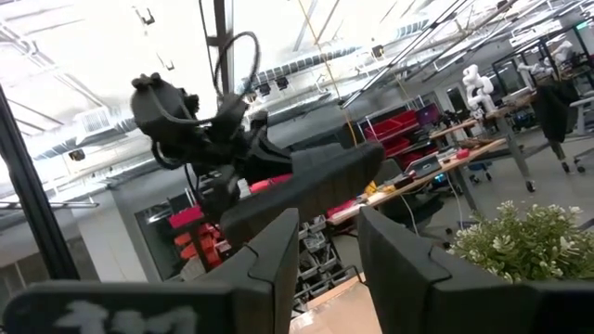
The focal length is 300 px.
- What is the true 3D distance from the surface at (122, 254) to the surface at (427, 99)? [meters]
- Estimated: 5.51 m.
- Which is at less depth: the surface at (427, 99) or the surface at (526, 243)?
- The nearer one is the surface at (526, 243).
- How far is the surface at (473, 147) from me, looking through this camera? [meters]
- Roughly 2.82 m from the viewpoint.
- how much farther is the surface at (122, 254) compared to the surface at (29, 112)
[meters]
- 1.41 m.
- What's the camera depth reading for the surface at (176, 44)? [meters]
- Roughly 3.20 m.
